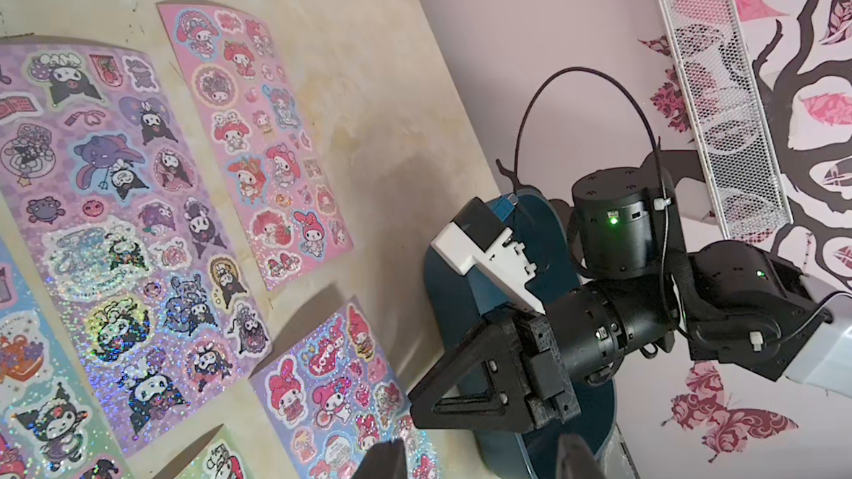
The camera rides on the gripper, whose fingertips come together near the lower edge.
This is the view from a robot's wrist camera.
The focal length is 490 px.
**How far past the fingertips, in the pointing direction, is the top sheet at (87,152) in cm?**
~14 cm

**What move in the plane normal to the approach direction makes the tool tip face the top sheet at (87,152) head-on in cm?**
Left by 17 cm and up by 0 cm

